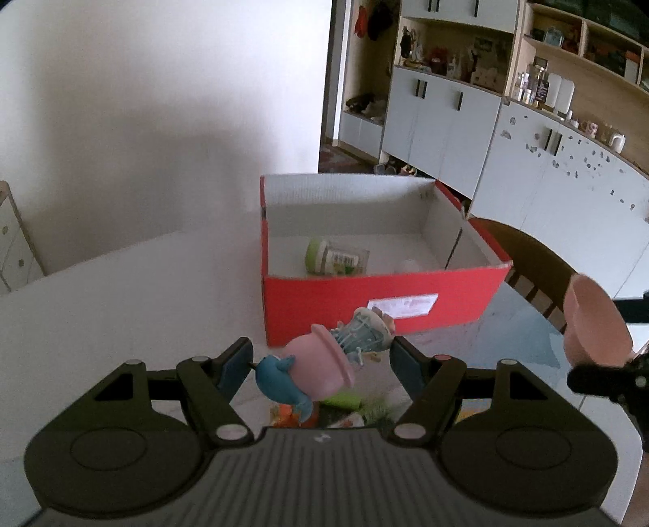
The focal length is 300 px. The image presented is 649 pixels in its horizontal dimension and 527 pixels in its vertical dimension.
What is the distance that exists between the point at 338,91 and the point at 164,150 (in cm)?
222.9

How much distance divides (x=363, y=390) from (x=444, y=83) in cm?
219.3

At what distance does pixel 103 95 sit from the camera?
645mm

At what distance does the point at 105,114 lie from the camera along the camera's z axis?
2.263 ft

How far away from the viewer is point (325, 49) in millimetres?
975

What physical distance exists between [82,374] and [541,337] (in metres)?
0.606

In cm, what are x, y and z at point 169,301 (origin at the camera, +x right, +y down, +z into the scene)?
(-19.6, 3.9, 35.5)

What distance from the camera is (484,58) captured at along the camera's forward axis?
160.7 centimetres

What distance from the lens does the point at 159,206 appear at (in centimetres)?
101.2

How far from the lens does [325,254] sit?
15.26 inches

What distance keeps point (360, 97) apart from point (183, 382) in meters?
3.126

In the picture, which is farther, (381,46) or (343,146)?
(343,146)

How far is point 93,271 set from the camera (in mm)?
378

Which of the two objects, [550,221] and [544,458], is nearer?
[544,458]

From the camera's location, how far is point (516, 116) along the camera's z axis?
1402mm

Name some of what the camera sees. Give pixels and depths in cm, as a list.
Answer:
- desk (121, 307): 33.8 cm
- white label (402, 304): 30.3 cm
- green lid (312, 257): 39.2 cm
- red box (381, 300): 29.0 cm

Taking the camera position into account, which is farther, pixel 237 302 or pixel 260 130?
pixel 260 130

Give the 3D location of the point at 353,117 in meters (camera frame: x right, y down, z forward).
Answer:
(0.298, -1.452, 2.618)
